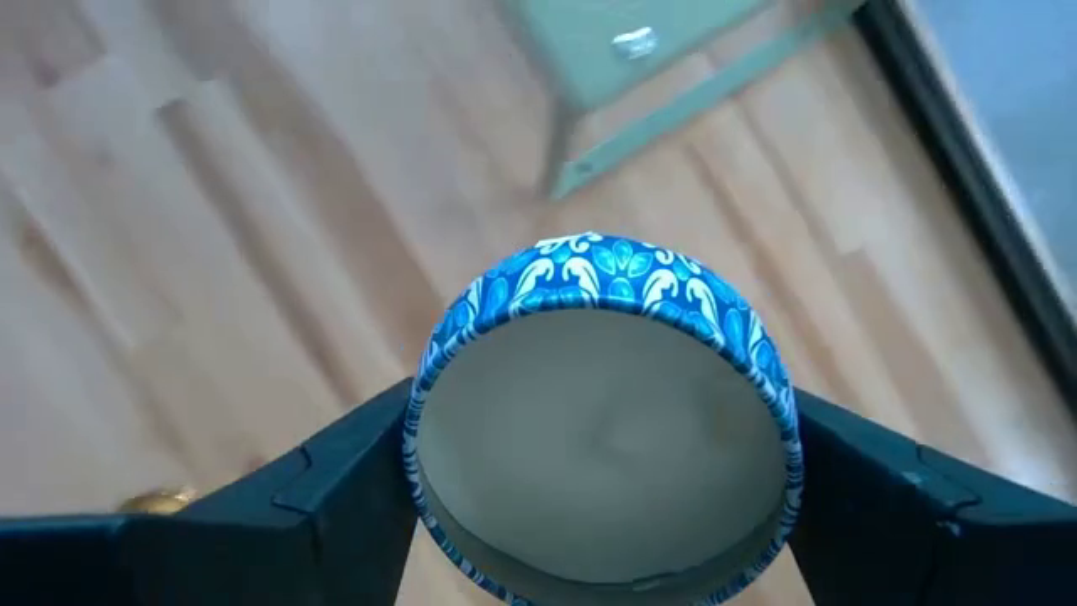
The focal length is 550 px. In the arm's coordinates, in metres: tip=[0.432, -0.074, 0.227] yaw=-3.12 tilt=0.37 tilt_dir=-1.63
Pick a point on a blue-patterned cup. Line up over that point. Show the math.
Blue-patterned cup: at (603, 462)
Where the gripper would land: (601, 397)
Gap right in the image: about -0.001 m
Gap up in the image: about -0.009 m
Image right, in the arm's axes = (cos(yaw), sin(yaw)) = (cos(-3.12), sin(-3.12)) = (-1.000, -0.022)
Image up, in the arm's axes = (-sin(yaw), cos(yaw)) = (0.022, -1.000)
Move = gap right * image right + gap up * image up = -0.001 * (-1.000, -0.022) + (-0.009) * (0.022, -1.000) = (0.001, 0.009) m
Goal = tip + move = (0.432, -0.074) + (0.001, 0.009) = (0.433, -0.065) m
Distance to move = sqrt(0.001^2 + 0.009^2) = 0.009 m
Lined up before the move (within 0.02 m)? 0.009 < 0.02, so yes
